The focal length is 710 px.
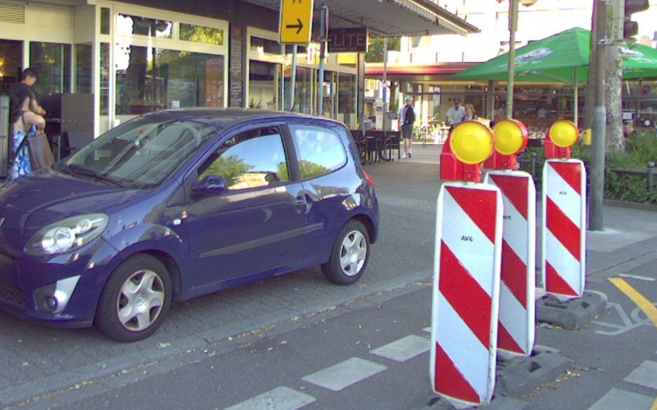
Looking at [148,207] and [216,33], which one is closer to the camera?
[148,207]

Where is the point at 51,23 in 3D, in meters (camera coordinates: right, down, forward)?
(-4.44, -2.78, 10.65)

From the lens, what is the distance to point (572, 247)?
8.47 m

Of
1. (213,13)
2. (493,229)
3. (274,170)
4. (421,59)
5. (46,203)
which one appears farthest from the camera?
(421,59)

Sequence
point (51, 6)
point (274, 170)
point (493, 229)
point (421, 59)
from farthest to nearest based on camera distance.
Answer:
point (421, 59) → point (51, 6) → point (493, 229) → point (274, 170)

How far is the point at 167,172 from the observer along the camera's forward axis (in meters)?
4.91

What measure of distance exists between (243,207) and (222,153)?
1133mm

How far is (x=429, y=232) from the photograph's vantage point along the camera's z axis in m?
8.87

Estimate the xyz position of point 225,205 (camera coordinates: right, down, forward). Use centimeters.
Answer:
(-75, 1, 513)

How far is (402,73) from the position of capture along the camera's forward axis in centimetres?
3476

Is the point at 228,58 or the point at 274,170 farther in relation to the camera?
the point at 228,58

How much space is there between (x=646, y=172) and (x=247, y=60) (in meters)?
7.33

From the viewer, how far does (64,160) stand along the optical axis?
5.45 m

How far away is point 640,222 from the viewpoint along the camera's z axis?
34.0 ft

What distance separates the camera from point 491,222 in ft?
32.8

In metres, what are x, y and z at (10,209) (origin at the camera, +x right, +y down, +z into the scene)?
(-2.15, 0.05, 4.56)

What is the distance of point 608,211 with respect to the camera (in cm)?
1145

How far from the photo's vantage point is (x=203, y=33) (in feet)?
44.1

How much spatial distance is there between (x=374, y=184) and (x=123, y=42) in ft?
21.8

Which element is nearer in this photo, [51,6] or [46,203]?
[46,203]

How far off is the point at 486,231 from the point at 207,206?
5.06m

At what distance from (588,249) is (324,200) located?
3.76m

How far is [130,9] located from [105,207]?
757cm
